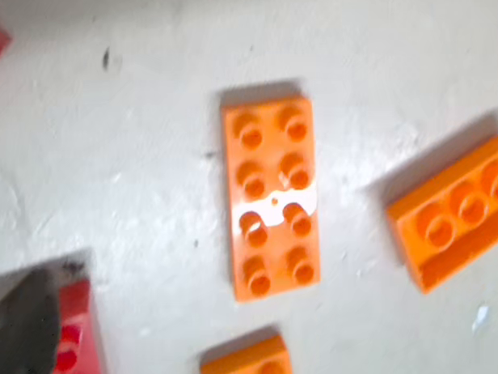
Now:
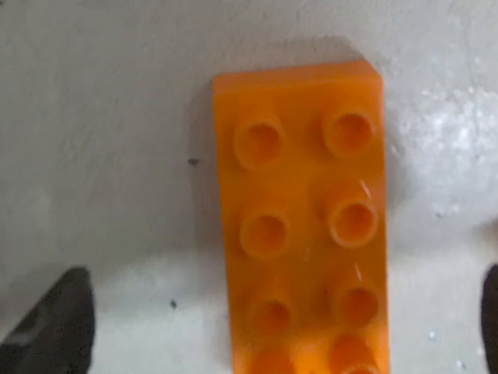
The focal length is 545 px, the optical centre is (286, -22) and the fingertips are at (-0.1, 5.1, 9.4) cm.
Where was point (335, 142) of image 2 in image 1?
[290, 137]
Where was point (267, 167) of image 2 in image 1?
[255, 151]
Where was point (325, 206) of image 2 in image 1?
[285, 172]
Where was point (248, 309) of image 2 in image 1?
[244, 232]
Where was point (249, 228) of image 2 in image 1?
[244, 185]
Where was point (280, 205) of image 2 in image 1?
[262, 172]
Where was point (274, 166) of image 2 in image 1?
[259, 151]
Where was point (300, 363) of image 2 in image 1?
[272, 265]
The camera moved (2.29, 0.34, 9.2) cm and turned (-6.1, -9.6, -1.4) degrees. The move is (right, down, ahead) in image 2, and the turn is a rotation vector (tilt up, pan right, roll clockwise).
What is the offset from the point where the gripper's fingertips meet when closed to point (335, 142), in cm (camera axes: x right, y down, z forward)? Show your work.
Match in image 1: (290, 137)
Lens distortion: small, but non-square pixels can throw off triangulation
Depth ≈ 9.9 cm
Right of the camera ≈ 0.9 cm
Down from the camera ≈ 2.8 cm
Offset = (right, down, depth) - fingertips = (0.9, 2.8, 9.9) - (-0.1, 5.1, 9.4) = (1.0, -2.3, 0.5) cm
Between the fingers? no
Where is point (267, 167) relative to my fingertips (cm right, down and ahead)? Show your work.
Match in image 1: (255, 151)
Lens distortion: small, but non-square pixels can throw off triangulation
Depth ≈ 9.8 cm
Right of the camera ≈ -0.3 cm
Down from the camera ≈ 3.2 cm
Offset = (right, down, depth) - fingertips = (-0.3, 3.2, 9.8) - (-0.1, 5.1, 9.4) = (-0.2, -1.9, 0.4) cm
Between the fingers? maybe
